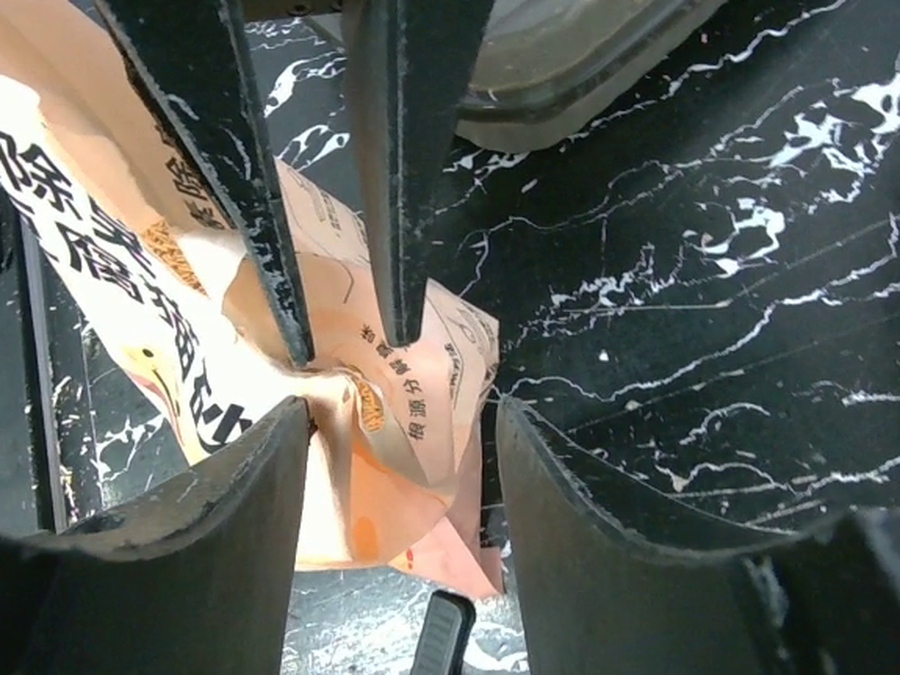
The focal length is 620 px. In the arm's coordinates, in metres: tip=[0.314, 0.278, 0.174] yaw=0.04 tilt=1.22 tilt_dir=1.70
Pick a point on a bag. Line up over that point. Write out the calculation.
Bag: at (122, 218)
Where the gripper would land: (418, 424)
Gap right in the picture ≈ -0.058 m
Gap up in the picture ≈ 0.043 m
Picture right, in the arm's axes = (cos(yaw), sin(yaw)) = (cos(0.04), sin(0.04)) = (0.999, 0.040)
Picture up, in the arm's axes = (-sin(yaw), cos(yaw)) = (-0.040, 0.999)
Move = gap right × picture right + gap up × picture up = -0.058 × (0.999, 0.040) + 0.043 × (-0.040, 0.999) = (-0.060, 0.041) m
Target = tip + move = (0.314, 0.278) + (-0.060, 0.041) = (0.254, 0.319) m
Length of the move = √((-0.060)² + 0.041²) = 0.073 m
Lined up to begin with (within 0.02 m)? 0.073 ≥ 0.02, so no
